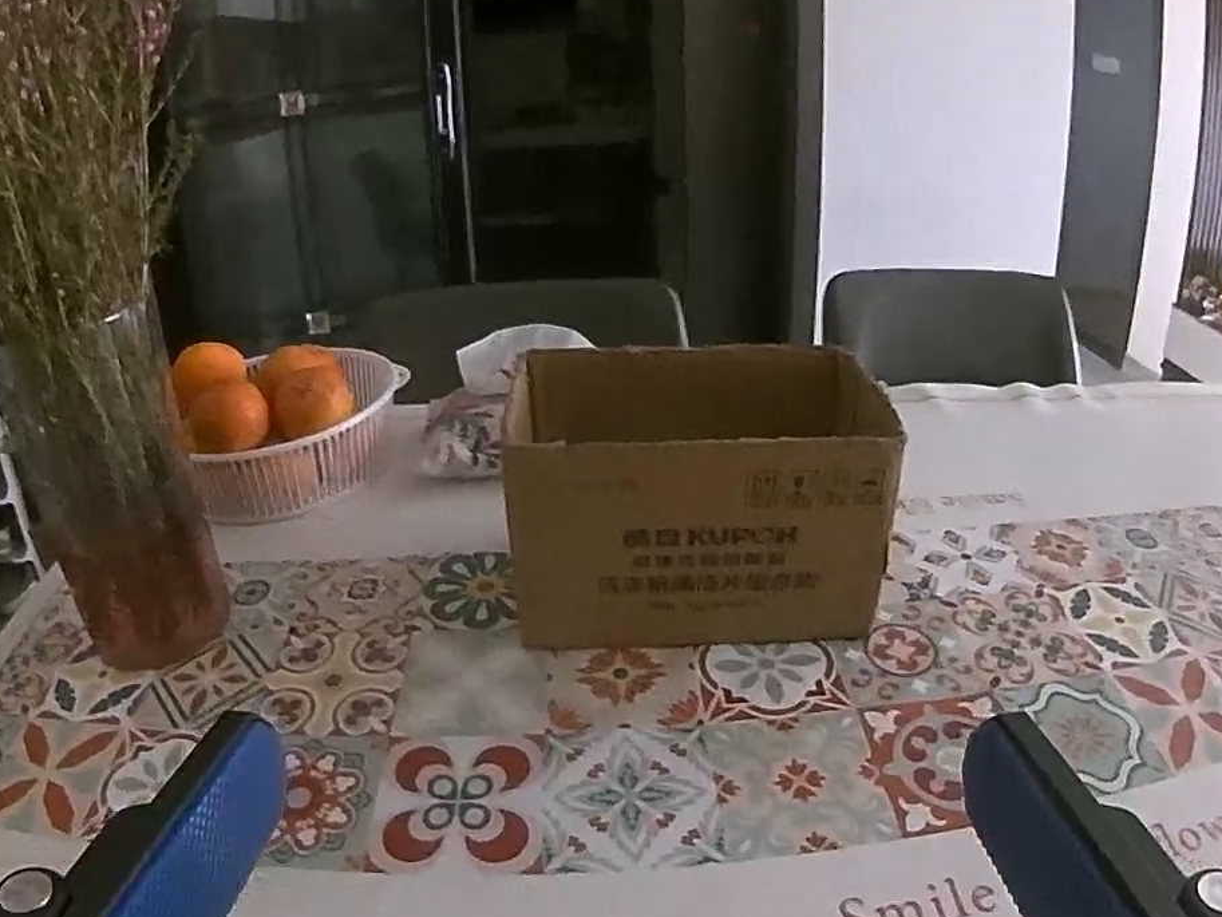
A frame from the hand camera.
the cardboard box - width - 9.0 inches
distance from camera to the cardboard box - 18.5 inches
